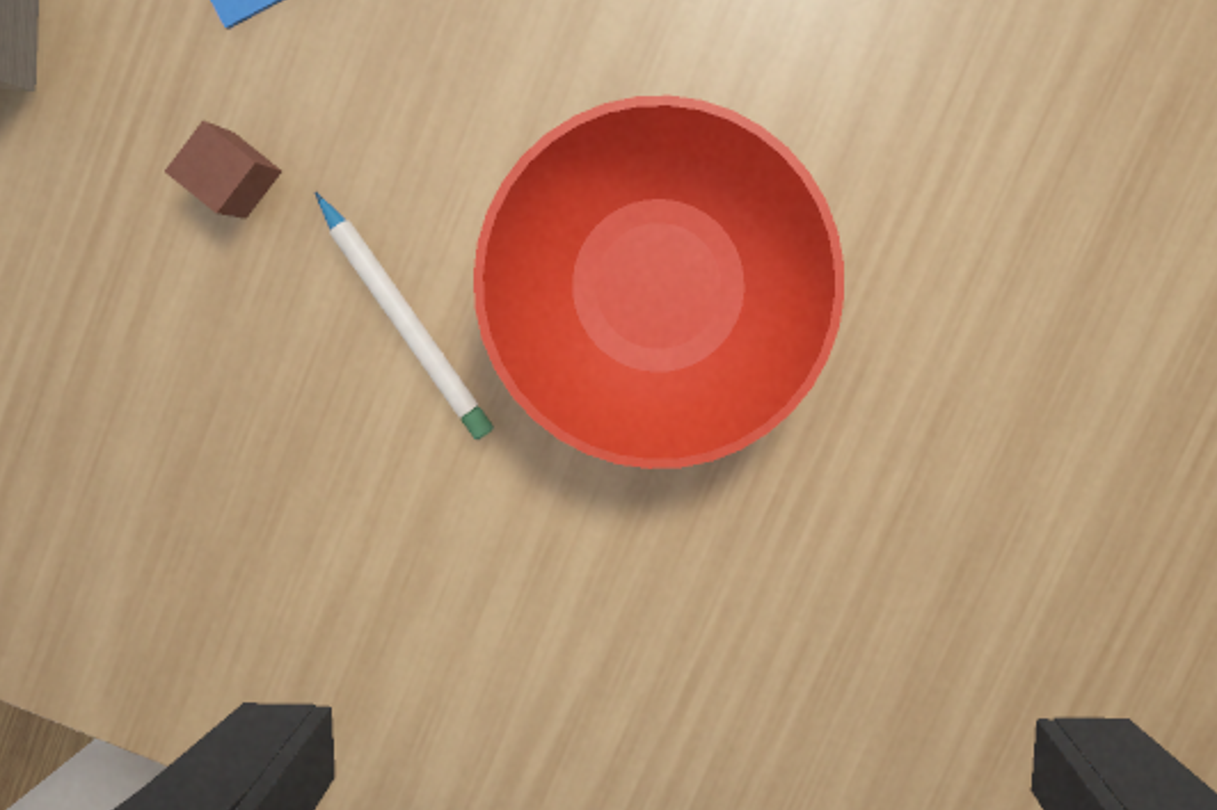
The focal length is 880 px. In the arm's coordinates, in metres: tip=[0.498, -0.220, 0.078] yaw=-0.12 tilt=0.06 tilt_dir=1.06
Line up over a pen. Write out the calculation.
Pen: at (406, 321)
Going straight down, the gripper lands at: (663, 457)
Error right in the image ≈ -0.090 m
Error up in the image ≈ 0.042 m
Image right, in the arm's axes = (cos(yaw), sin(yaw)) = (cos(-0.12), sin(-0.12)) = (0.993, -0.120)
Image up, in the arm's axes = (-sin(yaw), cos(yaw)) = (0.120, 0.993)
Move = error right · image right + error up · image up = -0.090 · (0.993, -0.120) + 0.042 · (0.120, 0.993) = (-0.084, 0.053) m
New position = tip + move = (0.498, -0.220) + (-0.084, 0.053) = (0.414, -0.167) m
Distance to move = √((-0.084)² + 0.053²) = 0.099 m
Already lined up (within 0.02 m)? 0.099 ≥ 0.02, so no
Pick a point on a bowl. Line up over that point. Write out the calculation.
Bowl: at (659, 282)
Going straight down, the gripper lands at: (663, 457)
Error right in the image ≈ -0.002 m
Error up in the image ≈ 0.055 m
Image right, in the arm's axes = (cos(yaw), sin(yaw)) = (cos(-0.12), sin(-0.12)) = (0.993, -0.120)
Image up, in the arm's axes = (-sin(yaw), cos(yaw)) = (0.120, 0.993)
Move = error right · image right + error up · image up = -0.002 · (0.993, -0.120) + 0.055 · (0.120, 0.993) = (0.005, 0.055) m
New position = tip + move = (0.498, -0.220) + (0.005, 0.055) = (0.503, -0.165) m
Distance to move = √(0.005² + 0.055²) = 0.055 m
Already lined up (within 0.02 m)? 0.055 ≥ 0.02, so no
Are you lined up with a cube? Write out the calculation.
Cube: at (223, 170)
Going straight down, the gripper lands at: (663, 457)
Error right in the image ≈ -0.145 m
Error up in the image ≈ 0.091 m
Image right, in the arm's axes = (cos(yaw), sin(yaw)) = (cos(-0.12), sin(-0.12)) = (0.993, -0.120)
Image up, in the arm's axes = (-sin(yaw), cos(yaw)) = (0.120, 0.993)
Move = error right · image right + error up · image up = -0.145 · (0.993, -0.120) + 0.091 · (0.120, 0.993) = (-0.133, 0.108) m
New position = tip + move = (0.498, -0.220) + (-0.133, 0.108) = (0.365, -0.112) m
Distance to move = √((-0.133)² + 0.108²) = 0.171 m
Lined up (within 0.02 m)? 0.171 ≥ 0.02, so no
